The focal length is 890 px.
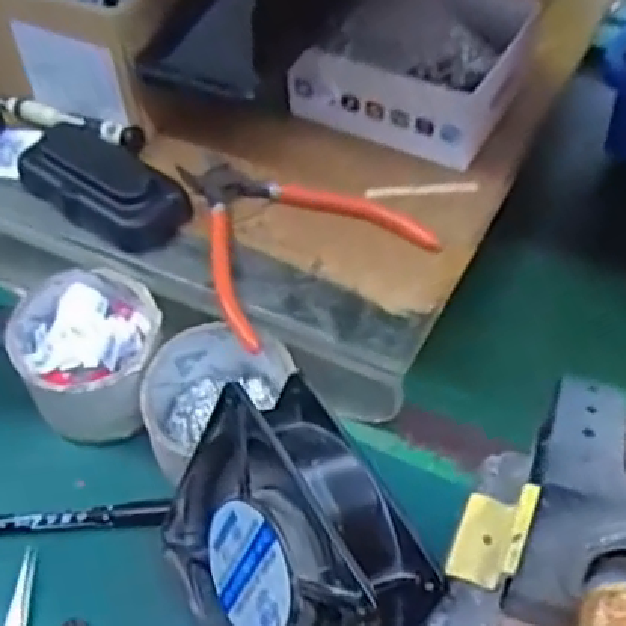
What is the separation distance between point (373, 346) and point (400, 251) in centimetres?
7.2

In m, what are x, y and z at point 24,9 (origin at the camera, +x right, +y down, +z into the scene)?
(-0.165, -0.173, 0.518)

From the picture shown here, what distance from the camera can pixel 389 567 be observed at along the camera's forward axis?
344 mm

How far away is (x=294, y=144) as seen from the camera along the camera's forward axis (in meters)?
0.560

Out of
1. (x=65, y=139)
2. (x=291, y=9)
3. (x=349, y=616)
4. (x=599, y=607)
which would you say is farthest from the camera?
(x=291, y=9)

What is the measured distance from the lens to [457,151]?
20.90 inches

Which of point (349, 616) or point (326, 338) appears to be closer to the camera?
point (349, 616)

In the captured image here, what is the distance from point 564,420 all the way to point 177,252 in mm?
269

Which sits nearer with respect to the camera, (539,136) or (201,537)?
(201,537)

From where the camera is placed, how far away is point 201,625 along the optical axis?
0.420 metres

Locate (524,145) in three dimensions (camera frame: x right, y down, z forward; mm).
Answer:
(128, -101, 551)

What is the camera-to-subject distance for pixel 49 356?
485 millimetres

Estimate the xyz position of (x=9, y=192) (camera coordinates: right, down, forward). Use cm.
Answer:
(-18.4, -7.3, 54.1)

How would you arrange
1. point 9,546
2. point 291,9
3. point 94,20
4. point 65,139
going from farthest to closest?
point 291,9
point 65,139
point 94,20
point 9,546

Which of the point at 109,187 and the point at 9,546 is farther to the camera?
the point at 109,187

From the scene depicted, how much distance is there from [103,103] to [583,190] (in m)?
0.321

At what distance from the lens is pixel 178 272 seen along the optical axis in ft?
1.646

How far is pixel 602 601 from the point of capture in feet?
0.884

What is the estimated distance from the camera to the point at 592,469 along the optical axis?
0.975 feet

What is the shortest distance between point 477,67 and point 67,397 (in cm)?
28.9

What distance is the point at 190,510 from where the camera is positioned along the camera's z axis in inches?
16.28

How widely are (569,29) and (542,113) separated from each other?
0.100m

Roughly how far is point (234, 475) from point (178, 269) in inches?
6.15
